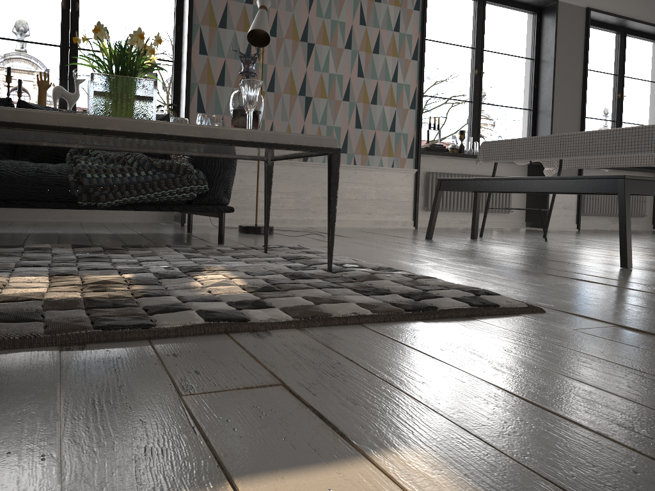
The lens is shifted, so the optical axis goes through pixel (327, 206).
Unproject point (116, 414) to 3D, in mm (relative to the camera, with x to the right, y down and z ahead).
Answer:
(-275, 270, 736)

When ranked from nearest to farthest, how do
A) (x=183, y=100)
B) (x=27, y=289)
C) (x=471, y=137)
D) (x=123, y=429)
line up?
(x=123, y=429) < (x=27, y=289) < (x=183, y=100) < (x=471, y=137)

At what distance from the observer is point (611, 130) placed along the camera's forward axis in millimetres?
3526

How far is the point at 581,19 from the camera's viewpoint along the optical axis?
6.61 meters

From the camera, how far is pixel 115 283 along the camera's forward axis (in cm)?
161

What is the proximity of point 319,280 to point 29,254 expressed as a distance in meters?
1.22

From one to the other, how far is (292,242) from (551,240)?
2.37 meters

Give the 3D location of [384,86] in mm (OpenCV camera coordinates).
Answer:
(557, -1170, 5506)

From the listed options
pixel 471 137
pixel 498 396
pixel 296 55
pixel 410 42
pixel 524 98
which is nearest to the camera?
pixel 498 396

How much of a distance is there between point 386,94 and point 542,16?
2.47 metres

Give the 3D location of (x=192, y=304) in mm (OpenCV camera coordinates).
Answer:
(-317, 230, 1333)

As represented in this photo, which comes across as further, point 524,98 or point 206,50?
point 524,98

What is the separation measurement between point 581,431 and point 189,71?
4.42m

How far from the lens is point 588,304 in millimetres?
1701

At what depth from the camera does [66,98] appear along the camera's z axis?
4.37 metres

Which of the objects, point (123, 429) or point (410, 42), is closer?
point (123, 429)

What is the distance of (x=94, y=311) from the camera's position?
125 cm

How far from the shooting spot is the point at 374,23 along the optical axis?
17.8 feet

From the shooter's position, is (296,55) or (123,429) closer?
(123,429)

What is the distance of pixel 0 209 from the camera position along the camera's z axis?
4.39 m

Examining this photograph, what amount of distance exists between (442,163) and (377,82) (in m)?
1.28

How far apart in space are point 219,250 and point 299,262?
1.76 feet

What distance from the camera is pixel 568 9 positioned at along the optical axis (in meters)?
6.52
